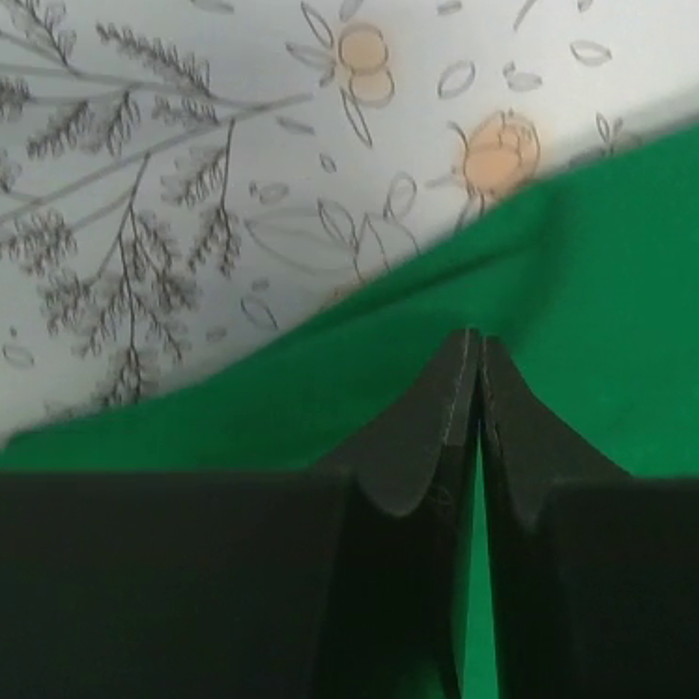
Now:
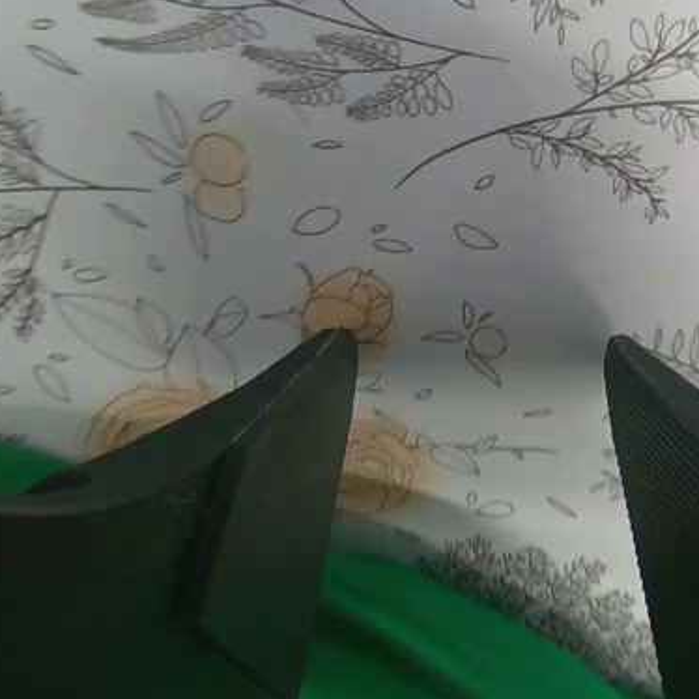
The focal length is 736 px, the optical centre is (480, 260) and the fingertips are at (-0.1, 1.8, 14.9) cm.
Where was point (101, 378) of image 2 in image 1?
[301, 293]
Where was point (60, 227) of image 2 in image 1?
[241, 154]
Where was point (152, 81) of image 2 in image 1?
out of view
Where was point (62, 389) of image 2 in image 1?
[269, 316]
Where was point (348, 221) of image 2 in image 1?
[482, 71]
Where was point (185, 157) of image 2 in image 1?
[335, 56]
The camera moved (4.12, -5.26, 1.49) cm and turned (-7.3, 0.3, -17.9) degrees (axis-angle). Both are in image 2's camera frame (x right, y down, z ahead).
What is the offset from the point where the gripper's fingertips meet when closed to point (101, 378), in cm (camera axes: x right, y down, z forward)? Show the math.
In image 1: (301, 293)
Lens distortion: small
Without the rotation = (301, 293) rotated by (7.3, -0.3, 17.9) degrees = (309, 143)
Parallax in y = 143 - 378 = -235 px
Pixels from centre = 143 - 260 = -117 px
Depth = (focal length * move down - pixels from centre * move ahead) / parallax = (736 * (-5.26) - (-117) * 1.49) / (-235) = (-3871.36 - (-174.33)) / (-235) = -3697.03 / (-235) = 15.7 cm
Right of the camera = (x - centre x) * depth / focal length = (101 - 480) * 15.7 / 736 = -8.1 cm
Down from the camera = (y - centre y) * depth / focal length = (378 - 260) * 15.7 / 736 = 2.5 cm
Offset = (right, down, depth) - fingertips = (-8.1, 2.5, 15.7) - (-0.1, 1.8, 14.9) = (-8.0, 0.7, 0.8) cm
Is that point where the fingertips would close? no
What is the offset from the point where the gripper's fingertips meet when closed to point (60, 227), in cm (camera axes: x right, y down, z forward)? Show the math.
In image 1: (241, 154)
Lens distortion: small
Without the rotation = (241, 154) rotated by (7.3, -0.3, 17.9) degrees = (289, -15)
Parallax in y = -15 - 227 = -242 px
Pixels from centre = -15 - 260 = -275 px
Depth = (focal length * move down - pixels from centre * move ahead) / parallax = (736 * (-5.26) - (-275) * 1.49) / (-242) = (-3871.36 - (-409.75)) / (-242) = -3461.61 / (-242) = 14.3 cm
Right of the camera ≈ -8.3 cm
Down from the camera ≈ -0.7 cm
Offset = (right, down, depth) - fingertips = (-8.3, -0.7, 14.3) - (-0.1, 1.8, 14.9) = (-8.2, -2.5, -0.6) cm
Is that point where the fingertips would close? no
